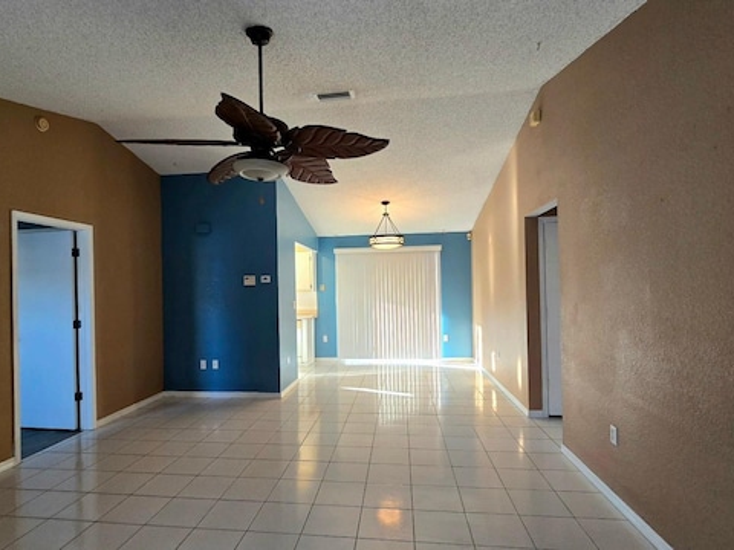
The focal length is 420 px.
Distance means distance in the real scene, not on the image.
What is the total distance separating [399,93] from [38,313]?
157 inches

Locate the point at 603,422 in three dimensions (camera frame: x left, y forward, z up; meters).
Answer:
(-1.49, 2.71, -0.93)

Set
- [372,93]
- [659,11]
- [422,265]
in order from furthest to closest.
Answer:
[422,265]
[372,93]
[659,11]

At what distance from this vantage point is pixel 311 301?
8.01m

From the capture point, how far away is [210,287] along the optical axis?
17.0 ft

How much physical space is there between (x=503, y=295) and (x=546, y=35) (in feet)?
9.98

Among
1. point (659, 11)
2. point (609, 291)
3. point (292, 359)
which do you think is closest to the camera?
point (659, 11)

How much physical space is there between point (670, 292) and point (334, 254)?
20.6 feet

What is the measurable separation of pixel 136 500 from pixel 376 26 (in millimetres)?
3229

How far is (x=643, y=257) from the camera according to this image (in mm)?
2259

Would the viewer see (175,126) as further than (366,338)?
No

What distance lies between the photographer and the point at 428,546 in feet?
6.96

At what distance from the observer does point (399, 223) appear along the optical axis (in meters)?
7.34

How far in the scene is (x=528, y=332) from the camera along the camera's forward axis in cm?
420

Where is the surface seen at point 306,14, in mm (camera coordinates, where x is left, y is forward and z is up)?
(331, 2275, 1415)

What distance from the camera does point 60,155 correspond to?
3648 millimetres

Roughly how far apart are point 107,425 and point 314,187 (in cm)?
363

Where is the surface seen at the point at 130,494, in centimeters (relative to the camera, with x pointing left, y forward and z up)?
(154, 269, -143)

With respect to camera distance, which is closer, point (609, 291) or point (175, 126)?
point (609, 291)

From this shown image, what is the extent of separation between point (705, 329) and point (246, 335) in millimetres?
4452

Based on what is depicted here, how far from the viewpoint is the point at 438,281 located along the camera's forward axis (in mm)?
7862

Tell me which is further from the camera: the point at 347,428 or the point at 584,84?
the point at 347,428

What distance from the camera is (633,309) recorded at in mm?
2360
